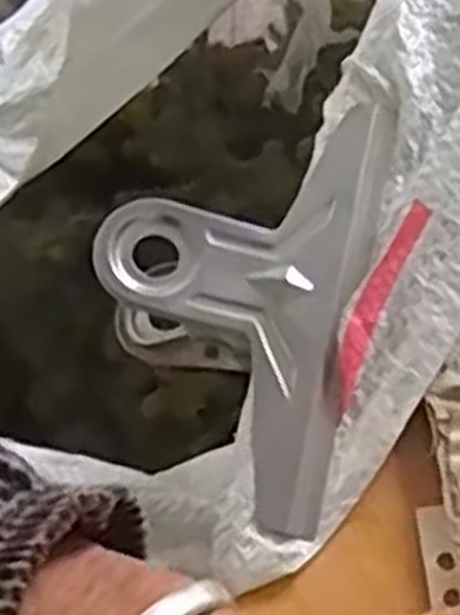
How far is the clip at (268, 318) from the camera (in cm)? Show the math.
Endpoints: (360, 104), (274, 536)
Physical span ≈ 12.1 cm
Span in the image = √((360 − 274)² + (536 − 104)²) = 440 px
Focal length ≈ 1050 px
Distance from the camera = focal length × physical span / span in the image = 1050 × 12.1 / 440 = 28.9 cm
